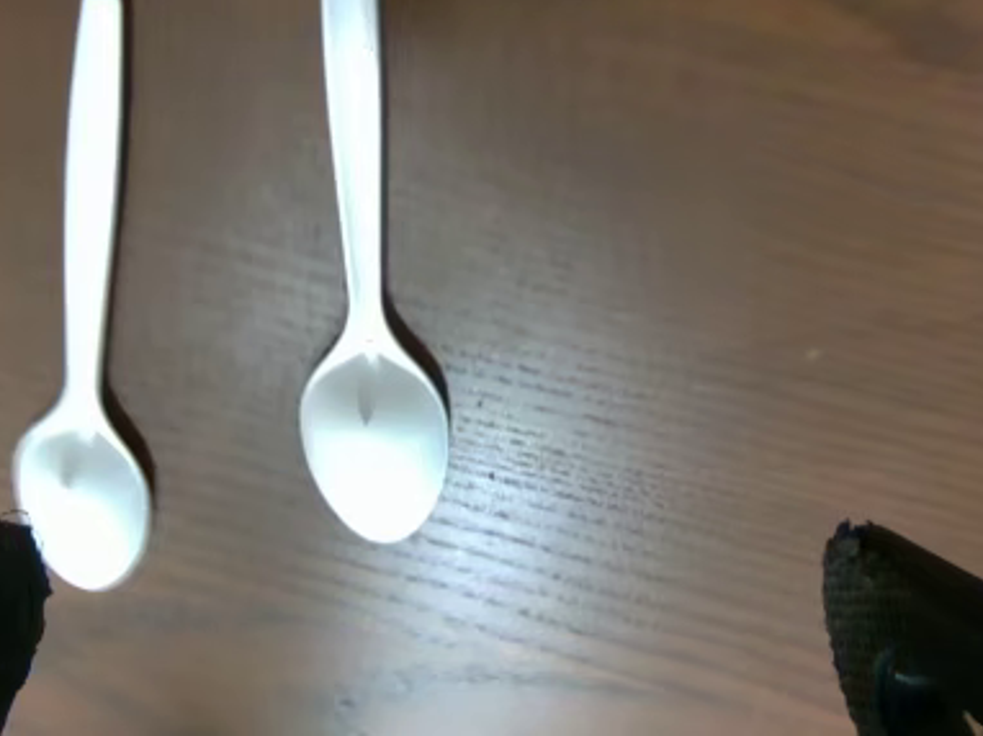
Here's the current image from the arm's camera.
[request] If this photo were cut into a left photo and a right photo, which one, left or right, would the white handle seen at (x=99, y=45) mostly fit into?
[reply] Left.
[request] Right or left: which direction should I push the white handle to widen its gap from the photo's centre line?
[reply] Left.
